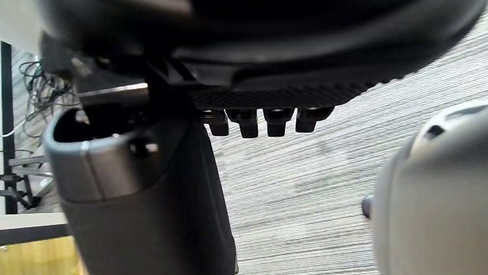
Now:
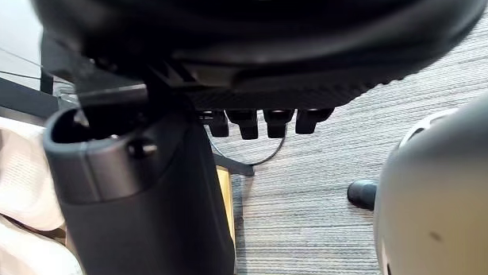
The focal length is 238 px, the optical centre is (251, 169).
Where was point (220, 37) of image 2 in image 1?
on the gripper
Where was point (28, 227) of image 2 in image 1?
out of view
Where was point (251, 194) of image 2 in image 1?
hidden
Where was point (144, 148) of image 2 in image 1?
on the gripper
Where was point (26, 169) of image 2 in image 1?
out of view
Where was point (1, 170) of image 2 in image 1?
out of view
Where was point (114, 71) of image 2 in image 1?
on the gripper
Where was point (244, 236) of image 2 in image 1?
hidden
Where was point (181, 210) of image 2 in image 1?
on the gripper
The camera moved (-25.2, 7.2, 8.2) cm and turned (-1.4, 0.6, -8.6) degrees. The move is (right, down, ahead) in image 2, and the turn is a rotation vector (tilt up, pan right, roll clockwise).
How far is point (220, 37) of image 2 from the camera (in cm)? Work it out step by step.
In image 1: it moves with the camera, so can't triangulate
Estimated depth ≈ 4.5 cm
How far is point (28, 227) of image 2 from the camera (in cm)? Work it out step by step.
In image 1: out of view, so can't triangulate
Estimated depth ≈ 20.7 cm
